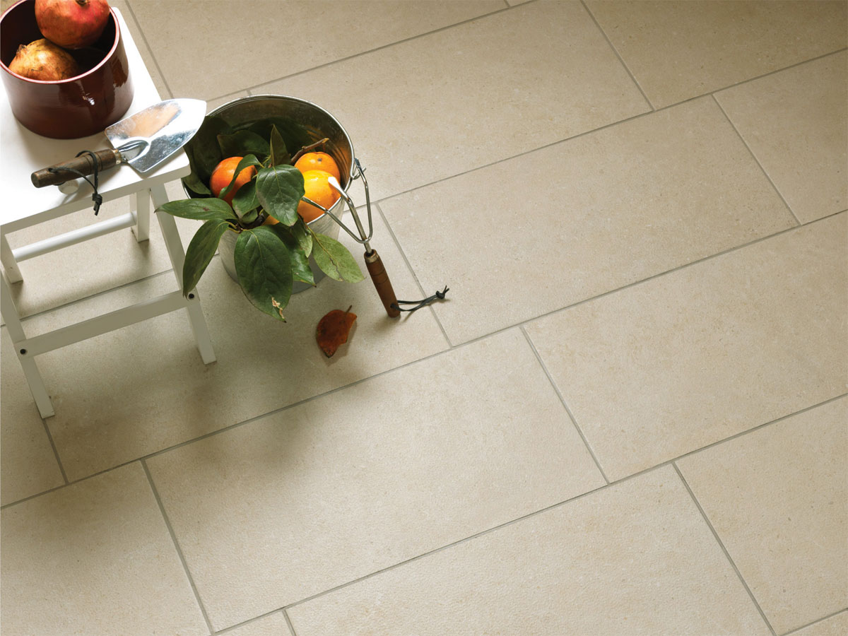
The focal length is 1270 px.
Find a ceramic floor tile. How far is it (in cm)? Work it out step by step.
Location: (227, 391)
Endpoints: (54, 401), (427, 309)
Size in the image = sqrt((427 - 54)^2 + (401 - 309)^2) = 384 px
Actual size: about 61.8 cm
Distance = focal length * actual size / size in the image = 1270 * 61.8 / 384 = 204.4 cm
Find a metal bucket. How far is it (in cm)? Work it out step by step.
Location: (316, 134)
Endpoints: (291, 97), (301, 290)
Size in the image = sqrt((301 - 291)^2 + (290 - 97)^2) = 193 px
Actual size: about 29.7 cm
Distance = focal length * actual size / size in the image = 1270 * 29.7 / 193 = 195.4 cm
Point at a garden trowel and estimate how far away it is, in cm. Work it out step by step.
Location: (133, 141)
Endpoints: (34, 186), (204, 109)
Size in the image = sqrt((204 - 34)^2 + (186 - 109)^2) = 187 px
Actual size: about 24.3 cm
Distance = focal length * actual size / size in the image = 1270 * 24.3 / 187 = 165.0 cm
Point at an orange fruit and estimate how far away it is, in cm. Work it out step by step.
Location: (316, 194)
Endpoints: (308, 222), (322, 170)
Size in the image = sqrt((322 - 308)^2 + (222 - 170)^2) = 54 px
Actual size: about 8.0 cm
Distance = focal length * actual size / size in the image = 1270 * 8.0 / 54 = 188.1 cm
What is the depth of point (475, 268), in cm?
213.2
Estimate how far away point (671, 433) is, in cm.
203.2
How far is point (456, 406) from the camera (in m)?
2.030
